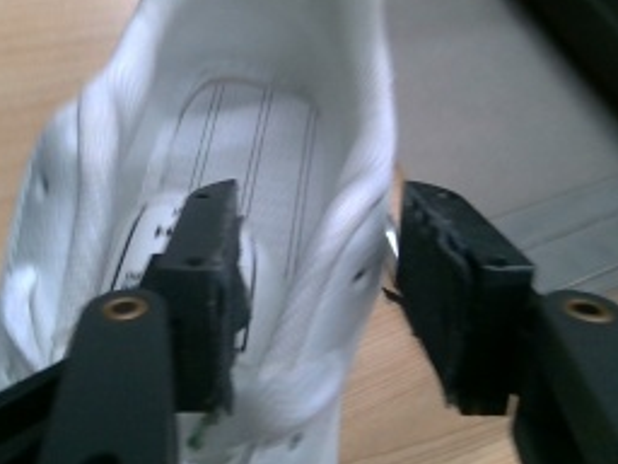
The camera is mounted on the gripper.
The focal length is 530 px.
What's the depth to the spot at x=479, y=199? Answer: 23.8 cm
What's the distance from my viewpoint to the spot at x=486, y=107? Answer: 26.4 cm
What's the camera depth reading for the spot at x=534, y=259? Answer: 23.3 cm
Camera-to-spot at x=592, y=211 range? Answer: 25.5 cm
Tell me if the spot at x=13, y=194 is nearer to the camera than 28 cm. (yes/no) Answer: yes
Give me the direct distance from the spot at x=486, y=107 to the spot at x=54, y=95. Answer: 19.9 cm
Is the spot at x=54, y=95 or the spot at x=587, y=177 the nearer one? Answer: the spot at x=54, y=95
